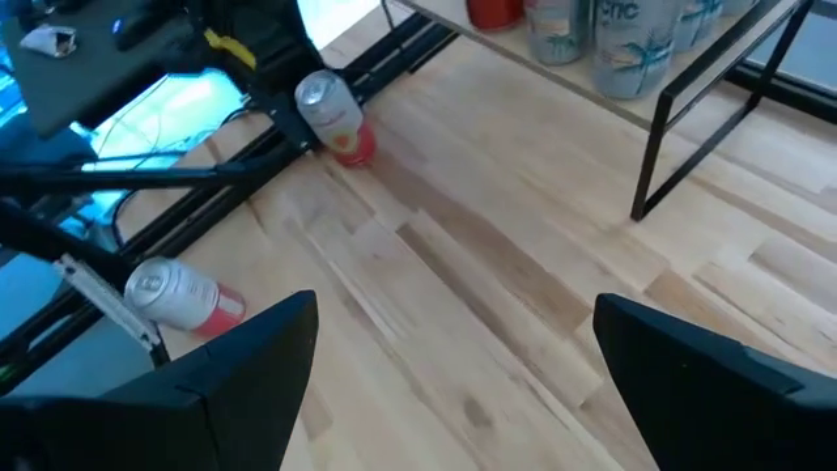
What's the left-right and up-down distance between where the gripper is pointing and the canned beverage at pixel (x=327, y=105)?
Answer: 129 mm left and 24 mm up to line up with the canned beverage at pixel (x=327, y=105).
Sideways adjustment for the can at pixel (x=634, y=21)?
Answer: Should be 128 mm right.
I'd like the distance from the camera to the can at pixel (x=634, y=21).
Answer: About 282 mm.
Ignoring left-right and up-down, how far ahead of the fingers along the approach axis is the canned beverage at pixel (x=327, y=105)?
Answer: I'd say 425 mm.
